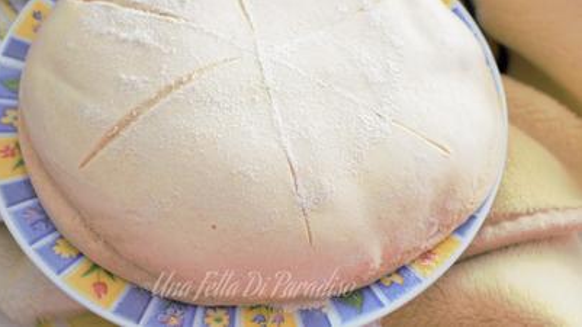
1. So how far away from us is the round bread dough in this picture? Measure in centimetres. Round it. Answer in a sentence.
The round bread dough sits about 54 centimeters away.
